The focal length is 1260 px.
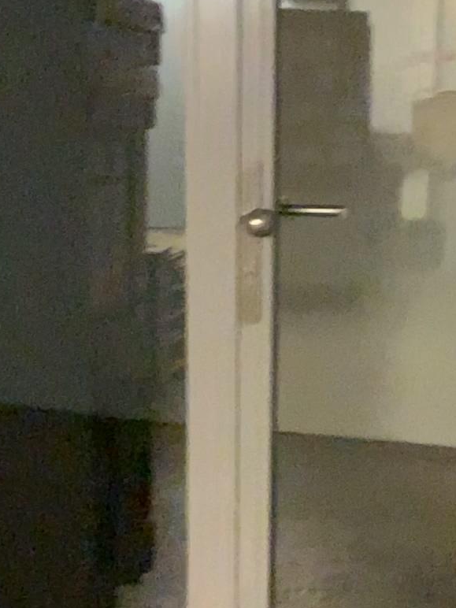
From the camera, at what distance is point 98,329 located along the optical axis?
14.9 feet

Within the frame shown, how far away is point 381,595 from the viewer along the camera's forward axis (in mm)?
3215

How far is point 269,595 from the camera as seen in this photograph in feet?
10.5

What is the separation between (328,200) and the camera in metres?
4.29

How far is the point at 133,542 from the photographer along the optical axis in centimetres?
346

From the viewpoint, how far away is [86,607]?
9.92ft

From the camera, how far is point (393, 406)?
4.38 meters

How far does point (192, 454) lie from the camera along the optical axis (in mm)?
2230

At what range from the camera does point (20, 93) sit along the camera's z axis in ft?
14.9
